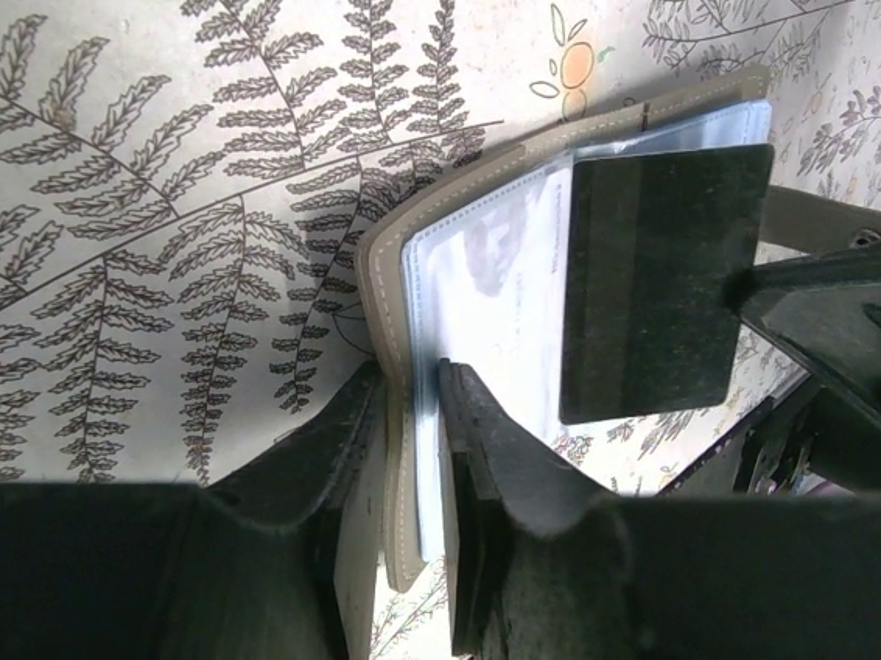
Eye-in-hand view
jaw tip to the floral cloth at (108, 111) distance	82 mm
